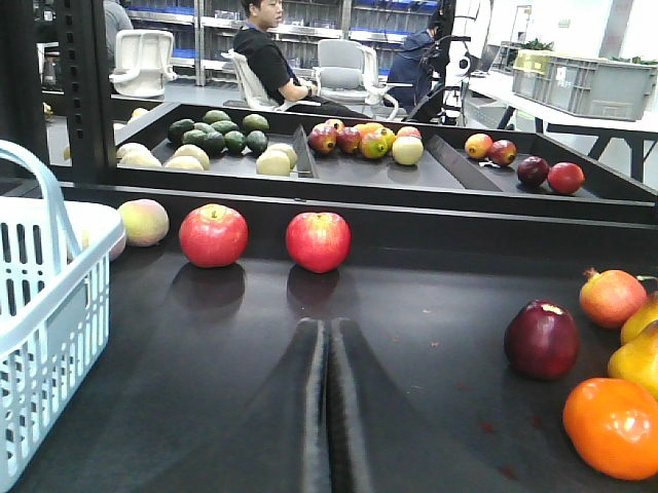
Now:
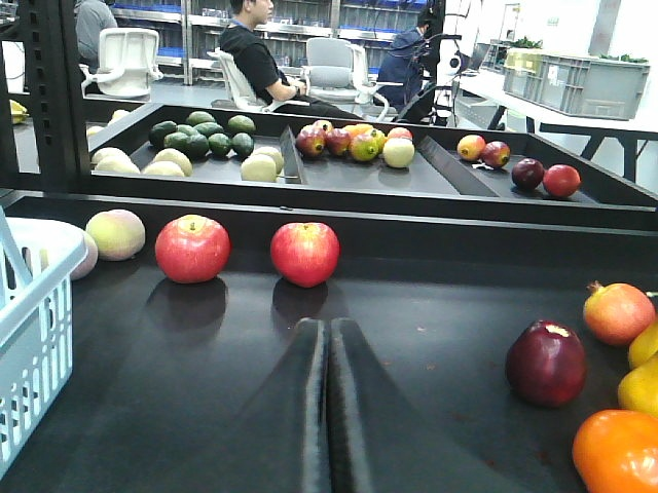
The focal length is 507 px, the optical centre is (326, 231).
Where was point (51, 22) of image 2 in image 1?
[84, 23]
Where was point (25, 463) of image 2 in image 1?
[69, 417]
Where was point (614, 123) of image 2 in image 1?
[621, 124]
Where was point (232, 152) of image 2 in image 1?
[247, 149]
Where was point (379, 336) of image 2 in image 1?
[387, 316]
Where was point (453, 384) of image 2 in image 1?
[456, 359]
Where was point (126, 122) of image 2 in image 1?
[147, 120]
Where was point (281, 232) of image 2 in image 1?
[295, 221]
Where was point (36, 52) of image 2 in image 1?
[70, 52]
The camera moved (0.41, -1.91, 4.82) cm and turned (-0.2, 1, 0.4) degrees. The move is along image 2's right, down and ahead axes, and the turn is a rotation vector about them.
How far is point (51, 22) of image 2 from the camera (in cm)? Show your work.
In image 1: (84, 23)
Lens distortion: small
Without the rotation = (84, 23) rotated by (0.2, -1, -0.4) degrees = (71, 21)
Disparity in x = 71 − 51 = 20 px
Pixels from centre = 71 − 326 = -255 px
Depth = (focal length × move right − pixels from centre × move ahead) ÷ disparity = (507 × 0.41 − (-255) × 4.82) ÷ 20 = (207.87 − (-1229.1)) ÷ 20 = 1436.97 ÷ 20 = 71.8 cm
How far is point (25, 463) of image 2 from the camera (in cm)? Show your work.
In image 1: (69, 417)
Lens distortion: small
Without the rotation = (69, 417) rotated by (0.2, -1, -0.4) degrees = (59, 419)
Disparity in y = 419 − 463 = -44 px
Pixels from centre = 419 − 231 = 188 px
Depth = (focal length × move down − pixels from centre × move ahead) ÷ disparity = (507 × (-1.91) − 188 × 4.82) ÷ (-44) = (-968.37 − 906.16) ÷ (-44) = -1874.53 ÷ (-44) = 42.6 cm
